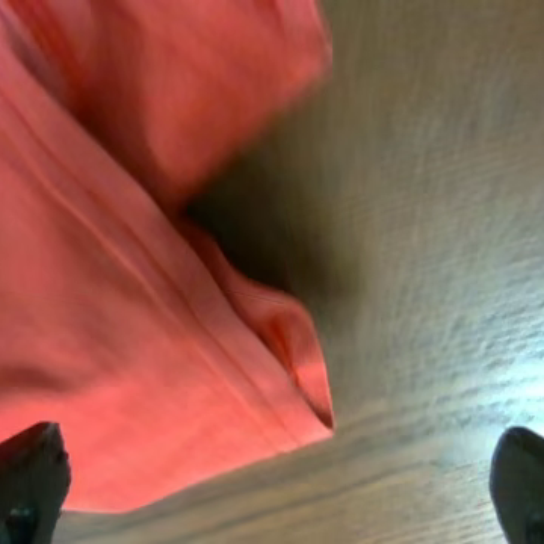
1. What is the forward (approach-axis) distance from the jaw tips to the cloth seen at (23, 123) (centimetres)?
Approximately 5.1 centimetres.
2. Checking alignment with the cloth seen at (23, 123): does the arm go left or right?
Left.
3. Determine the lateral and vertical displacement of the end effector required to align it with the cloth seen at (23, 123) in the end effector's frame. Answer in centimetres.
Left: 6.3 centimetres / up: 5.4 centimetres.
